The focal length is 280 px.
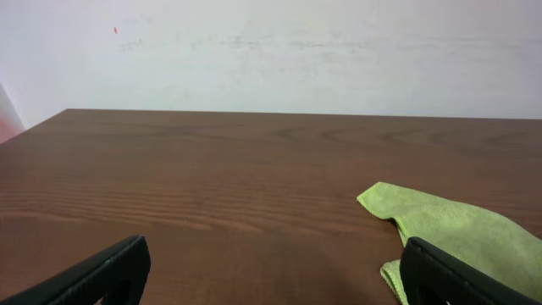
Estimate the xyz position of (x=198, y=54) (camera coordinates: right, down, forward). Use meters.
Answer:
(-0.163, -0.216, 0.603)

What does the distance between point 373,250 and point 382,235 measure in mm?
26

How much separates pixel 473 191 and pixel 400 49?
12.64 inches

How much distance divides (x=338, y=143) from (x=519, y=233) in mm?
275

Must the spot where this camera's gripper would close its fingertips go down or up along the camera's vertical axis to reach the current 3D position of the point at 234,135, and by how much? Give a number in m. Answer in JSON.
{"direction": "up", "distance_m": 0.067}

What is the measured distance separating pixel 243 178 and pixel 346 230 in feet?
0.554

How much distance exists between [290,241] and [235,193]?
0.112 m

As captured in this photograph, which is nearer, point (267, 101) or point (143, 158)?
point (143, 158)

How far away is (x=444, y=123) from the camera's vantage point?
0.574 m

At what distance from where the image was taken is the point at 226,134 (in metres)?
0.543

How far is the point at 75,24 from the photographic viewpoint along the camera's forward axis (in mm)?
593

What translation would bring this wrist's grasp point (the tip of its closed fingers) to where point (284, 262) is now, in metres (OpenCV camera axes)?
(0.013, 0.080, 0.192)

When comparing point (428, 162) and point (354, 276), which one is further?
point (428, 162)

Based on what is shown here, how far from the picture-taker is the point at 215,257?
0.292m

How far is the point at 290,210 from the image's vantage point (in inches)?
13.94

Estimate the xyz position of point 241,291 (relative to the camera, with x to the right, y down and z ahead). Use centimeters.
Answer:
(-3.0, 13.1, 26.0)

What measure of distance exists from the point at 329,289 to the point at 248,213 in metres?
0.134

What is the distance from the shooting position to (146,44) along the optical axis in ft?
1.974

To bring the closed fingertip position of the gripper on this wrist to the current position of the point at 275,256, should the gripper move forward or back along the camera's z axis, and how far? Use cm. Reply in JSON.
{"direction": "forward", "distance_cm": 19.8}

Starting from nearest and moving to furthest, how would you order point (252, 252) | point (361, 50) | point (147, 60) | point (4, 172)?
point (252, 252) → point (4, 172) → point (361, 50) → point (147, 60)

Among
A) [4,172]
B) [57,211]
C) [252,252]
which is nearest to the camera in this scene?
[252,252]

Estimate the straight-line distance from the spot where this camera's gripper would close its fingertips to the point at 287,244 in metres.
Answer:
0.223

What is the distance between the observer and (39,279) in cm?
27.2

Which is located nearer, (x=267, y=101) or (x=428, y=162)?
(x=428, y=162)

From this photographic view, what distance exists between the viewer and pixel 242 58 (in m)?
0.599

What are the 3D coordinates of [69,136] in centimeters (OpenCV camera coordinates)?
(-40.0, -3.2, 53.7)

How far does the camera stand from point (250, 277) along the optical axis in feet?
0.893
